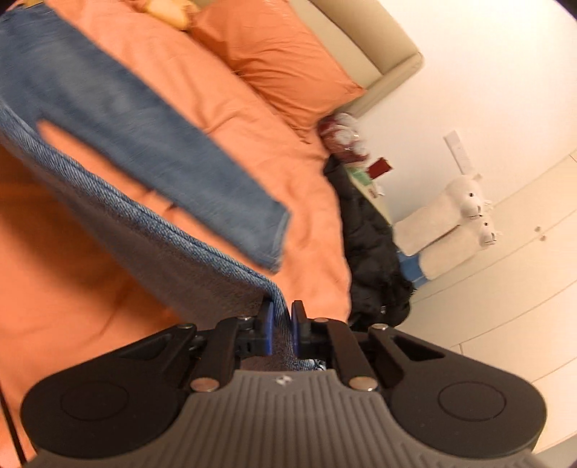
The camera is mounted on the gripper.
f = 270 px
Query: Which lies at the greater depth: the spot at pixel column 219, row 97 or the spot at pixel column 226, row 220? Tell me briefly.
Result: I'd go with the spot at pixel column 219, row 97.
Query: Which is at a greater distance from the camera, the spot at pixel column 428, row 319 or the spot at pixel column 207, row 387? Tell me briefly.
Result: The spot at pixel column 428, row 319 is deeper.
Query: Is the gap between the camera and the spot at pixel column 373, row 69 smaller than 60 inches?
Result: yep
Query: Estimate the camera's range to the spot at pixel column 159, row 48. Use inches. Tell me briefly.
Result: 20.3 inches or so.
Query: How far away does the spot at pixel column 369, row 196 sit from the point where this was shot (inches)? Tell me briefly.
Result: Looks like 48.1 inches.
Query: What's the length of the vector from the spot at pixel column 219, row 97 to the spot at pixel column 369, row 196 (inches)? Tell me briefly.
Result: Close to 33.7 inches.
